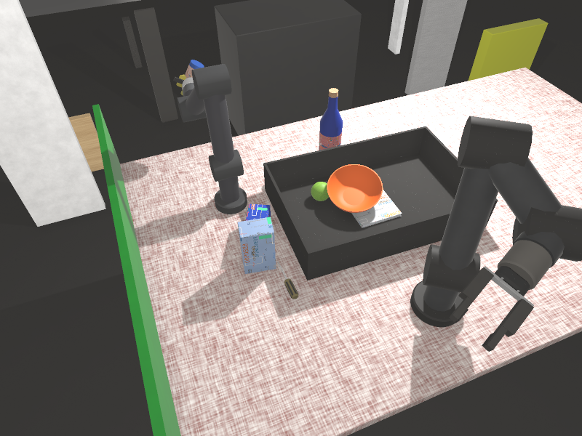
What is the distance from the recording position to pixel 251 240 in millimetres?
1201

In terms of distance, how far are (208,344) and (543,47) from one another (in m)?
4.339

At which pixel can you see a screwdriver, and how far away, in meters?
(290, 286), 1.243 meters

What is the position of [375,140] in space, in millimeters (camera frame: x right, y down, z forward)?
(287, -265, 1546)

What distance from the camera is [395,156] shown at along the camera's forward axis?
163.7cm

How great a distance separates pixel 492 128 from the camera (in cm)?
86.3

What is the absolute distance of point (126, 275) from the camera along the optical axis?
999mm

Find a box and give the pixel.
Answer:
(257,245)

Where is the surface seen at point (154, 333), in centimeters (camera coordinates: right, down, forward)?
(-32.5, 27.7, 107.8)

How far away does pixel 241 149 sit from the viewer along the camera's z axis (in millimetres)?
1701

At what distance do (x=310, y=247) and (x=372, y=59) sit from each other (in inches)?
121.71

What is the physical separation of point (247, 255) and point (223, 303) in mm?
145

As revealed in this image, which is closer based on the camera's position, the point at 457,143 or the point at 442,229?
the point at 442,229

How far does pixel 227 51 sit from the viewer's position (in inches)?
111.02

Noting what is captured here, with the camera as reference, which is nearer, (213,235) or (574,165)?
(213,235)

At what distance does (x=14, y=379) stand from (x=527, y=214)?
7.001 feet

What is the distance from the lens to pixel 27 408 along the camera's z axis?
1901 mm

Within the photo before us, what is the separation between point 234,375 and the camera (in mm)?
1090

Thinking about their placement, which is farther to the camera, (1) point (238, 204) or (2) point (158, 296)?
(1) point (238, 204)
